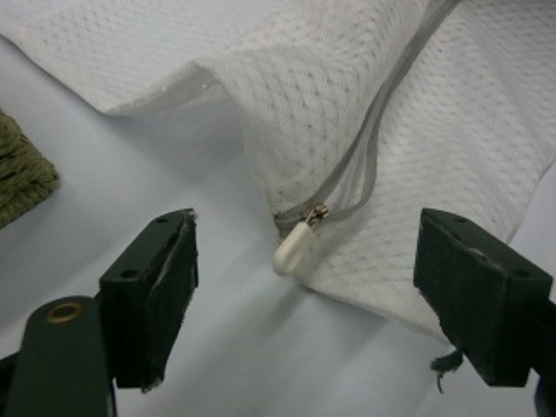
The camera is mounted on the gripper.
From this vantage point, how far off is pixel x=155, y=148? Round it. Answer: 18 centimeters
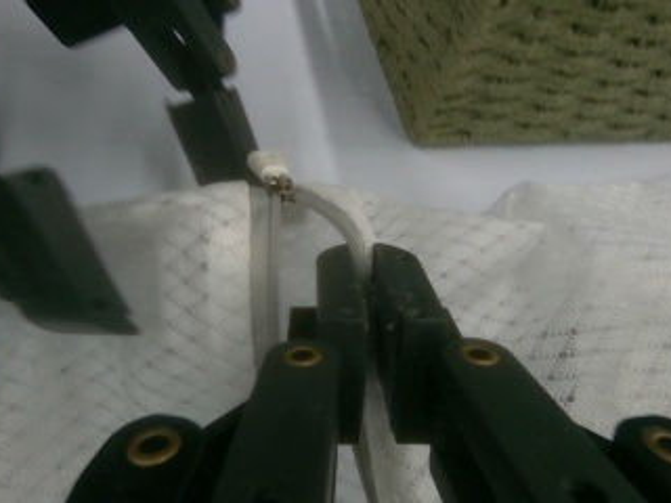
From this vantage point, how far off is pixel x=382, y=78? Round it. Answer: 23 centimeters
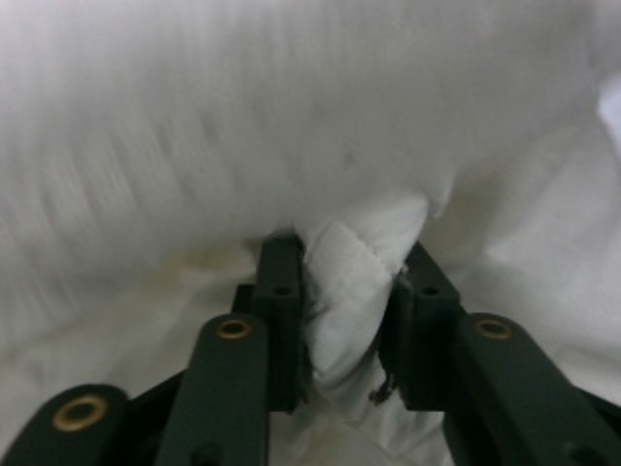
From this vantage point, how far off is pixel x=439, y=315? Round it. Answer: 7 centimeters
